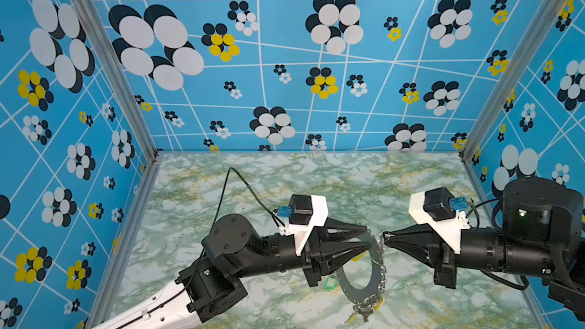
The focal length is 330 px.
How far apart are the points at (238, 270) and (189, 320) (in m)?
0.094
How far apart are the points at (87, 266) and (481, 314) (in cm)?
105.3
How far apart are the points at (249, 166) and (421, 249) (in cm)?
81.4
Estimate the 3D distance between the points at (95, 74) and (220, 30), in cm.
37.4
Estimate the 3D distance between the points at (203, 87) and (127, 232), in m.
0.527
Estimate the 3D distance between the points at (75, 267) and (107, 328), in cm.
51.6
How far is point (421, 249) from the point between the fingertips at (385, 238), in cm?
6.4
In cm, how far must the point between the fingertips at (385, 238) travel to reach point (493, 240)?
14.4
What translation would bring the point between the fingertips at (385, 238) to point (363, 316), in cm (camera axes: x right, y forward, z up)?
-2.3, 4.4, -13.7
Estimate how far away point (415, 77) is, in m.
1.028
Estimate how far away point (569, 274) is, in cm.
34.6
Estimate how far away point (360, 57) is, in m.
0.979
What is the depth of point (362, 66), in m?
0.999
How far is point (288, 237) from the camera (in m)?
0.468
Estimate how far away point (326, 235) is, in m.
0.524
